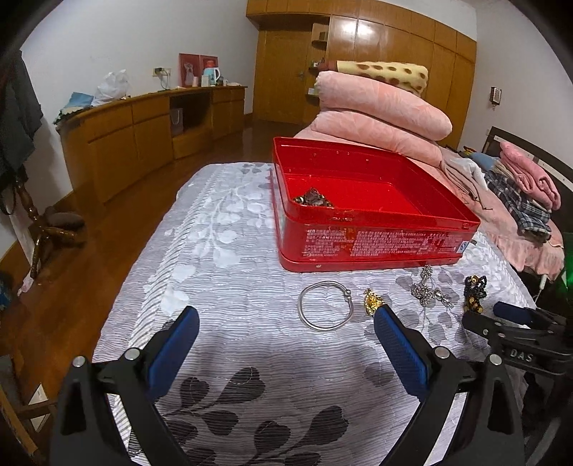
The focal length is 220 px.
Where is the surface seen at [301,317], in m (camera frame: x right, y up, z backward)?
(0.011, -0.056, -0.162)

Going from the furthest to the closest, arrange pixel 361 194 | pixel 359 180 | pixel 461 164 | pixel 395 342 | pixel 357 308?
1. pixel 461 164
2. pixel 359 180
3. pixel 361 194
4. pixel 357 308
5. pixel 395 342

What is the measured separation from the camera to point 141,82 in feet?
4.03

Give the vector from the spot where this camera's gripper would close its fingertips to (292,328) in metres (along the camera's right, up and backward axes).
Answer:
(0.004, -0.028, -0.025)

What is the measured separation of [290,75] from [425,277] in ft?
12.89

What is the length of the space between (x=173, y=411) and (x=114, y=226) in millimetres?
1272

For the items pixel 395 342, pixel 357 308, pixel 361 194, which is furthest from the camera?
pixel 361 194

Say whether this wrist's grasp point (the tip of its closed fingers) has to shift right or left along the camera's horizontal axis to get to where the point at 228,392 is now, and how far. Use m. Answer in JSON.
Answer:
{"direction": "left", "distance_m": 0.037}

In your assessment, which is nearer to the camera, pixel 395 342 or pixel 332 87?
pixel 395 342

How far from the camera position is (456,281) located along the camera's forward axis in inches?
8.18

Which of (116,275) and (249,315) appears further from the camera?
(116,275)

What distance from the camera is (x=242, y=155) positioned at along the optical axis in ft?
6.10

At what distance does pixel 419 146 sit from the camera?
0.79 meters

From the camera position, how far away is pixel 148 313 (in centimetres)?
14.5

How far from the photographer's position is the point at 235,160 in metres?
1.76

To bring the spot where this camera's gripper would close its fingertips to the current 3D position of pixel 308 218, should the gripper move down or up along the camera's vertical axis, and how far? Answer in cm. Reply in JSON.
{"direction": "up", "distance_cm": 5.4}

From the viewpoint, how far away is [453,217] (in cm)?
24.8

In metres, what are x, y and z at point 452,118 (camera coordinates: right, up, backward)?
(2.492, 1.883, -2.194)

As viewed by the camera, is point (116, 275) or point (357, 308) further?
point (116, 275)

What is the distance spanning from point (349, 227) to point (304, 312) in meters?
0.08

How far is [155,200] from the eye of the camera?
118.2cm

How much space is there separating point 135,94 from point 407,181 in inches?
84.45

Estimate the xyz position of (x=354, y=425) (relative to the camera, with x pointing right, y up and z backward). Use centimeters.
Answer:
(4.3, -11.5, -10.0)

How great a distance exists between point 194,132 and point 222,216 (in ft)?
6.19

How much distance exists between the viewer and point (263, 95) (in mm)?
3262

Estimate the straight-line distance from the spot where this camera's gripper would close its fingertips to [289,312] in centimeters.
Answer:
4.2

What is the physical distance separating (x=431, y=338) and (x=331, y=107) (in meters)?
0.99
